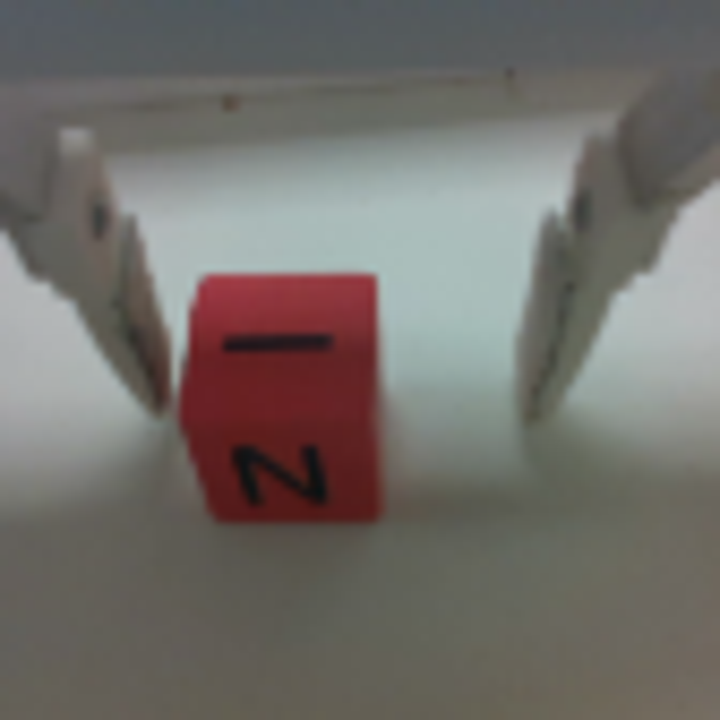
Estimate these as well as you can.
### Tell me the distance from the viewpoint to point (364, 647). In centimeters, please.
approximately 16.3 cm

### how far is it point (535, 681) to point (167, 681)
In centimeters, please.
approximately 6.5 cm

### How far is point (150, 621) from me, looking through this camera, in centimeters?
approximately 16.8 cm

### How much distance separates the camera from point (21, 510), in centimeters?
approximately 18.4 cm

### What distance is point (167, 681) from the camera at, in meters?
approximately 0.161 m

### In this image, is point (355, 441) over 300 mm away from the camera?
no

